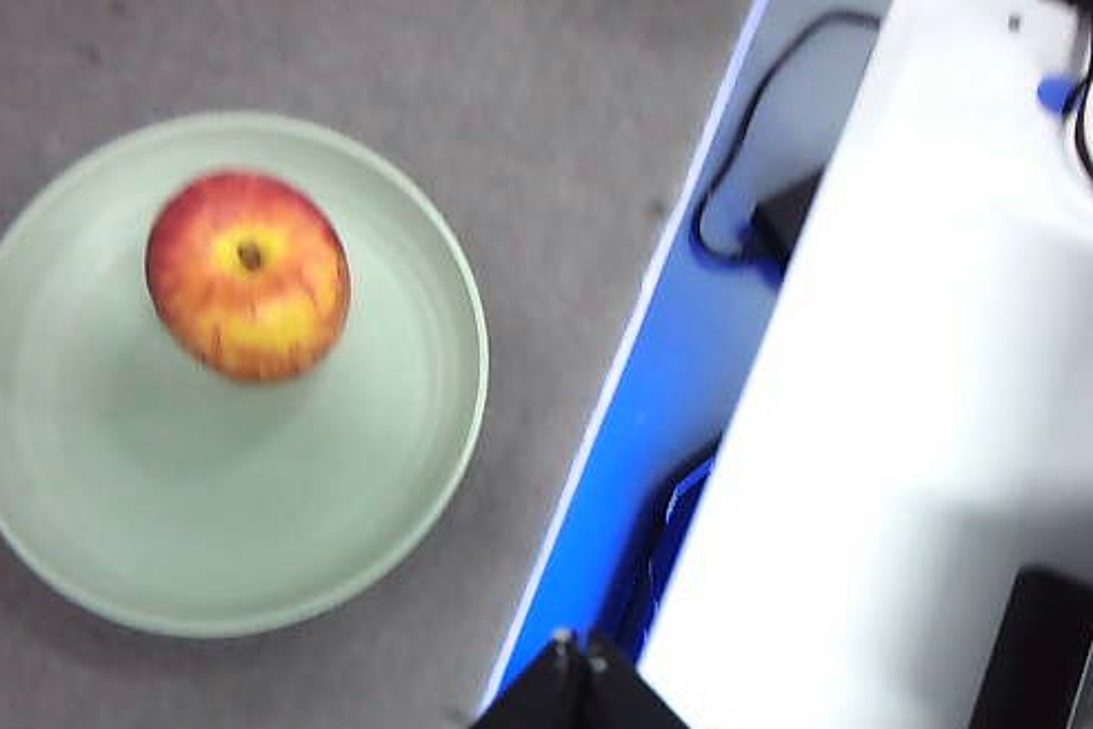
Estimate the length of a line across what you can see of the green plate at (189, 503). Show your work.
Actual size ≈ 20.6 cm
Edges: (121, 141), (323, 611)
Apparent size = √((323 − 121)² + (611 − 141)²) = 512 px
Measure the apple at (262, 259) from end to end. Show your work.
Actual size ≈ 7.1 cm
Edges: (185, 348), (312, 202)
Apparent size = √((312 − 185)² + (348 − 202)²) = 194 px
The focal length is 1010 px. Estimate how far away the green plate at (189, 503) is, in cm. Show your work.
Distance = focal length × actual size ÷ apparent size = 1010 × 20.6 ÷ 512 = 40.6 cm
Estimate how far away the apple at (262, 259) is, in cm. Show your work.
Distance = focal length × actual size ÷ apparent size = 1010 × 7.1 ÷ 194 = 37.0 cm
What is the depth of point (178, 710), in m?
0.390
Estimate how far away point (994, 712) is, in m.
0.386
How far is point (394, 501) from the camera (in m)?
0.399
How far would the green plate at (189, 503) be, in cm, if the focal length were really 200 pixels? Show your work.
Distance = focal length × actual size ÷ apparent size = 200 × 20.6 ÷ 512 = 8.0 cm
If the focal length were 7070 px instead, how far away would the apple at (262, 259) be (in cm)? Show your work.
Distance = focal length × actual size ÷ apparent size = 7070 × 7.1 ÷ 194 = 258.7 cm
